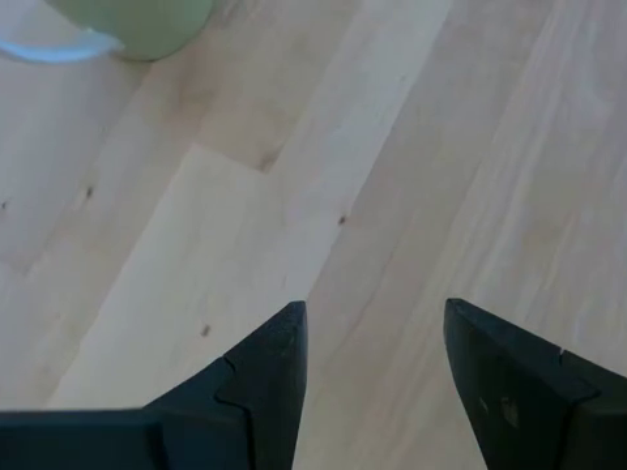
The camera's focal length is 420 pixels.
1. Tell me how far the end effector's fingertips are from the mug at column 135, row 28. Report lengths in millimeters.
Roughly 204 millimetres.
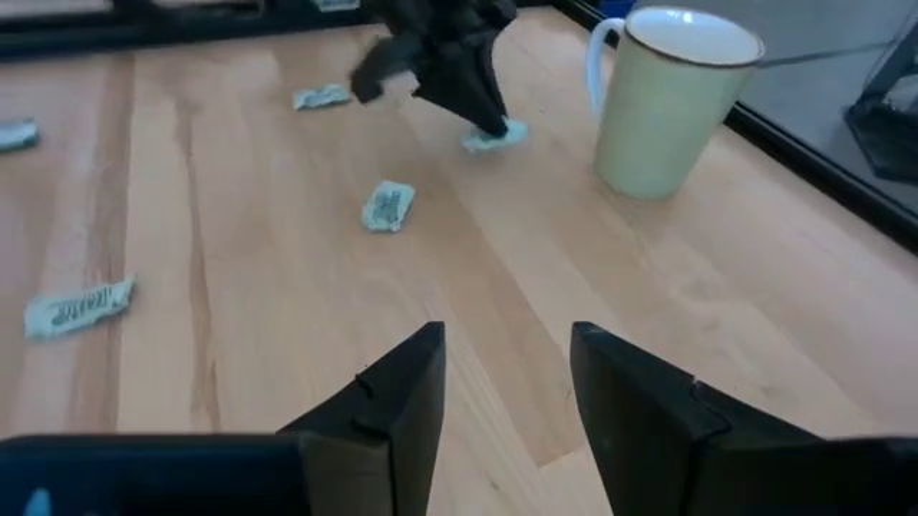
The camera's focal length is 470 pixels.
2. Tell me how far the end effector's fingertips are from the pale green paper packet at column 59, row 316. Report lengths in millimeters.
Roughly 291 millimetres.
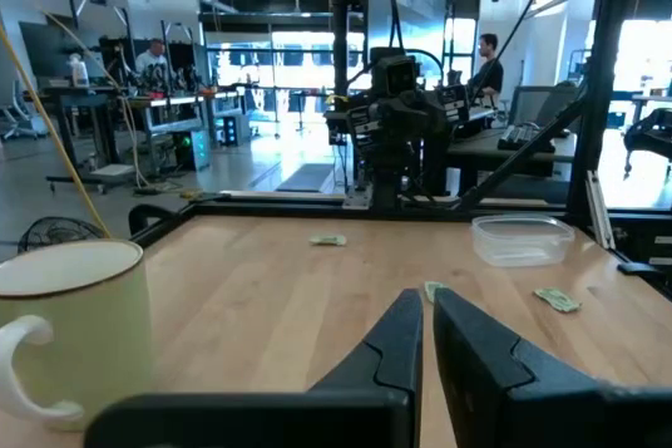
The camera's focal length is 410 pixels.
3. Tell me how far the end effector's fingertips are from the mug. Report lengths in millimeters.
Roughly 292 millimetres.
